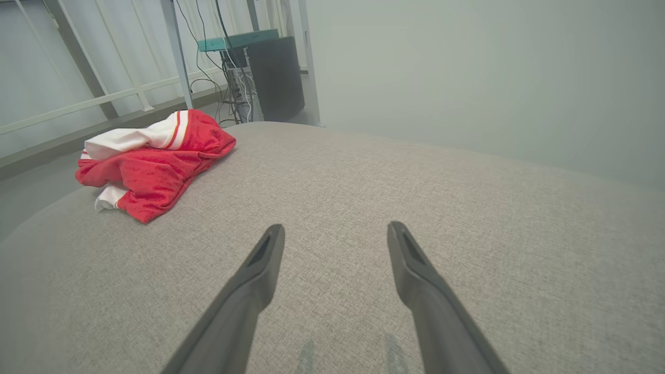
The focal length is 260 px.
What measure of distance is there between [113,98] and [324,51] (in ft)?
5.192

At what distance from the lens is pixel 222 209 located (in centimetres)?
26.1

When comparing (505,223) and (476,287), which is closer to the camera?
(476,287)

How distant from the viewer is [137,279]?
8.06 inches

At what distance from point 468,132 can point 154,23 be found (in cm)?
198.9

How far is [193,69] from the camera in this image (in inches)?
68.13

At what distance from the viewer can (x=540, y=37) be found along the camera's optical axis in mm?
419

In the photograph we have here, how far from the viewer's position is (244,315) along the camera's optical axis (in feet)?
0.223

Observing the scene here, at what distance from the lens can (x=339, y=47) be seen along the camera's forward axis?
65.5 centimetres

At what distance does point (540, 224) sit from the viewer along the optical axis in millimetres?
199

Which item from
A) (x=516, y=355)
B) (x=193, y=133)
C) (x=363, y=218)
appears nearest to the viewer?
(x=516, y=355)

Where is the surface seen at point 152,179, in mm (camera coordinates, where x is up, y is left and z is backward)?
(30, 187, -265)

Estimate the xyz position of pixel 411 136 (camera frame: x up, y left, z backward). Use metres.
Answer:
(0.186, -0.208, -0.660)

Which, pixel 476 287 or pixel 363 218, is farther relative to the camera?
pixel 363 218

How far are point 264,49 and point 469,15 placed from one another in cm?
99.8

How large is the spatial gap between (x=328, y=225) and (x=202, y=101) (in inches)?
78.79

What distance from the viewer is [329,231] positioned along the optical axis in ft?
0.703

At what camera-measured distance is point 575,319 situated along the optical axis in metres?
0.137

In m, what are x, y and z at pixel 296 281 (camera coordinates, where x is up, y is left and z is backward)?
(-0.051, 0.024, -0.177)

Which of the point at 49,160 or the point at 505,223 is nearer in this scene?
the point at 505,223

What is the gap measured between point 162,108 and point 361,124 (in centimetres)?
162.5

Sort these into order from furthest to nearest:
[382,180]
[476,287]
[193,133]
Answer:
[193,133] → [382,180] → [476,287]

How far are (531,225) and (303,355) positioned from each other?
0.641ft
